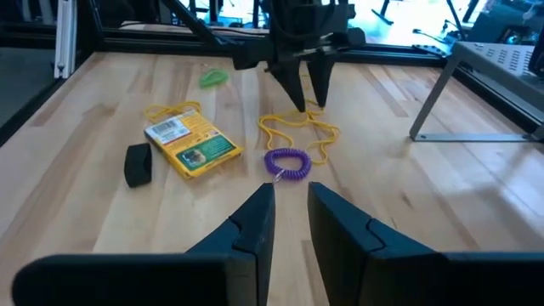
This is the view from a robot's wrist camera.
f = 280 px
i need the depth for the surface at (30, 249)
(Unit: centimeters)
22.6 cm

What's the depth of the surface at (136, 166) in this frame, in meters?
0.276 m

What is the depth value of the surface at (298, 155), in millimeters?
337 mm

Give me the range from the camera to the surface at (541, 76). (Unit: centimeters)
24.6 cm

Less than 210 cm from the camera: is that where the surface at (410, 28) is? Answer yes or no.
no

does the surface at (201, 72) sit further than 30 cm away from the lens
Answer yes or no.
yes

